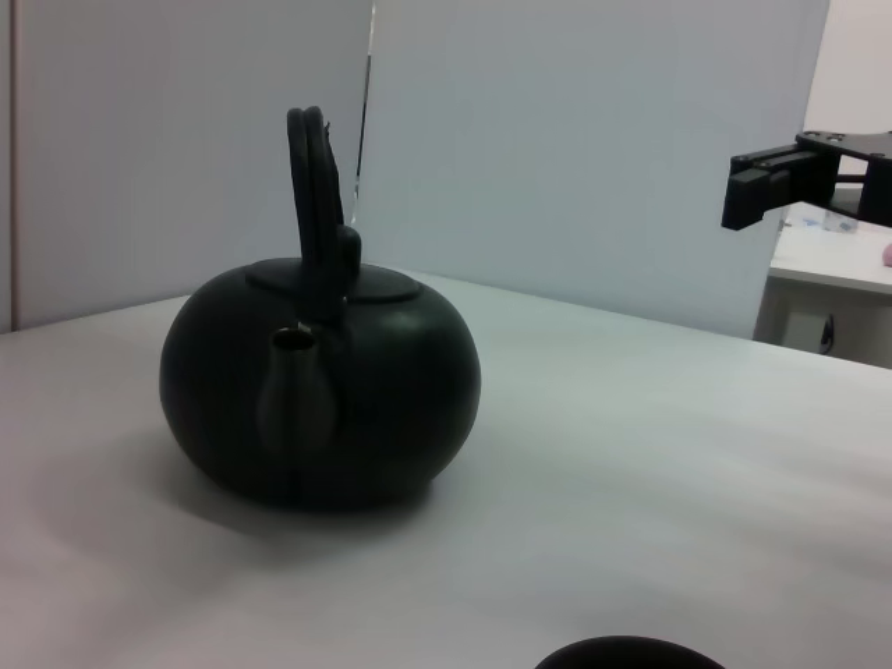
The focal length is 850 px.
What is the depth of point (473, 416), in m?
0.363
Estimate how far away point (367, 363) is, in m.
0.312
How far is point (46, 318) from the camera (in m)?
0.552
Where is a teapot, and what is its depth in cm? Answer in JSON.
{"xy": [321, 372], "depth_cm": 27.2}
